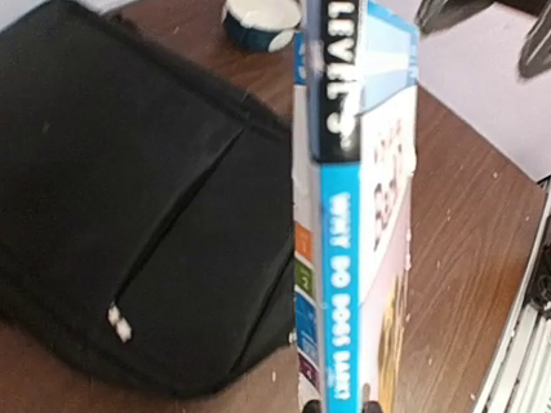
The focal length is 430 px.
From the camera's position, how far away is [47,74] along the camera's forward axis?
38.5 centimetres

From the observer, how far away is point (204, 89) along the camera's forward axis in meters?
0.46

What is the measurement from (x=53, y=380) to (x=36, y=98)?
25.4cm

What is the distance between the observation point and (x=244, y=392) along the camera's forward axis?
366 mm

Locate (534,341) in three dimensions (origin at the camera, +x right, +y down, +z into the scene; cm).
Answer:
(33.1, 18.0, 47.4)

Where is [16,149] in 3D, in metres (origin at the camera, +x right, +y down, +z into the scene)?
(-0.232, -0.048, 0.340)

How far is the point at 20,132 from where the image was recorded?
347mm

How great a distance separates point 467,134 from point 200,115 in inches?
17.72

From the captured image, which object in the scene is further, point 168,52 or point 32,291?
point 168,52

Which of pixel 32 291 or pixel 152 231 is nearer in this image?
pixel 32 291

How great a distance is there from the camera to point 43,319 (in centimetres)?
29.5

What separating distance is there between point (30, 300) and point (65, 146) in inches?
5.45

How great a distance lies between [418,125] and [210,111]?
13.44 inches

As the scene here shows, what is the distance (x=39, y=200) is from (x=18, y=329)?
11.7 centimetres

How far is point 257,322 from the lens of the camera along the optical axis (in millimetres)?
340

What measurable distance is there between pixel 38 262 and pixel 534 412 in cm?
54.6

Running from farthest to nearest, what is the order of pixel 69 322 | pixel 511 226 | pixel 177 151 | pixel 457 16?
pixel 511 226 > pixel 177 151 > pixel 69 322 > pixel 457 16

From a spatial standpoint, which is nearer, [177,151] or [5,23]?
[177,151]

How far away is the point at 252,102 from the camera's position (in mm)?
476

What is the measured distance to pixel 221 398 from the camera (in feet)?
1.18

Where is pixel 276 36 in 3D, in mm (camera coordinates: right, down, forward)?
(-2, -229, 559)

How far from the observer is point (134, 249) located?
13.49 inches

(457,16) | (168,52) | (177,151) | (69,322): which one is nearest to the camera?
(457,16)
